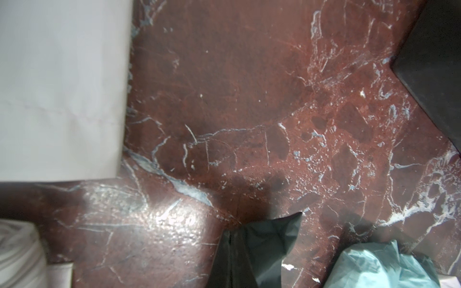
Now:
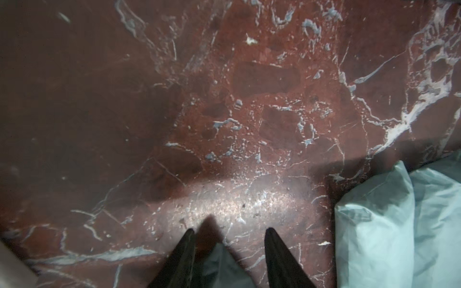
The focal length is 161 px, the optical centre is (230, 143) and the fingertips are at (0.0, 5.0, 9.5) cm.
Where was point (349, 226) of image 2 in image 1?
[353, 271]
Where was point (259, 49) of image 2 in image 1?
[363, 102]
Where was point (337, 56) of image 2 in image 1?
[395, 140]
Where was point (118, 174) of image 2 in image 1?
[236, 121]
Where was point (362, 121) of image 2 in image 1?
[384, 195]
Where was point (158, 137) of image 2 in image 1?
[277, 114]
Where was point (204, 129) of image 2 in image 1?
[306, 130]
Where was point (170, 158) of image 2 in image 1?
[273, 135]
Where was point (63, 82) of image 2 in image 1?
[254, 31]
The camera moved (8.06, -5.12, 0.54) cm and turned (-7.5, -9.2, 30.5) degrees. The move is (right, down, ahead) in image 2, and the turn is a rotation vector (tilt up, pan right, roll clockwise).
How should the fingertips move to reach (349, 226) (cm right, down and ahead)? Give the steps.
In image 1: (353, 271)
Lens distortion: small
Corrected for the turn = (353, 271) rotated by (7.5, 9.2, -30.5) degrees = (440, 167)
Parallax in x = 440 - 349 = 91 px
Pixels from centre = 440 - 230 = 210 px
Depth = (focal length × move right - pixels from centre × move ahead) / parallax = (161 × 8.06 - 210 × 0.54) / 91 = (1297.66 - 113.4) / 91 = 1184.26 / 91 = 13.0 cm
Right of the camera ≈ 9.6 cm
Down from the camera ≈ 6.3 cm
Offset = (right, down, depth) - fingertips = (9.6, 6.3, 13.0) - (0.0, 5.0, 9.5) = (9.6, 1.3, 3.5) cm
Between the fingers? no
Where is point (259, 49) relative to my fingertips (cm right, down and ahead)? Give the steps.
In image 1: (363, 102)
Lens distortion: small
Corrected for the turn = (363, 102) rotated by (7.5, 9.2, -30.5) degrees = (368, -15)
Parallax in x = 368 - 259 = 109 px
Pixels from centre = 368 - 230 = 138 px
Depth = (focal length × move right - pixels from centre × move ahead) / parallax = (161 × 8.06 - 138 × 0.54) / 109 = (1297.66 - 74.52) / 109 = 1223.14 / 109 = 11.2 cm
Right of the camera ≈ 2.0 cm
Down from the camera ≈ -6.1 cm
Offset = (right, down, depth) - fingertips = (2.0, -6.1, 11.2) - (0.0, 5.0, 9.5) = (2.0, -11.1, 1.7) cm
Between the fingers? no
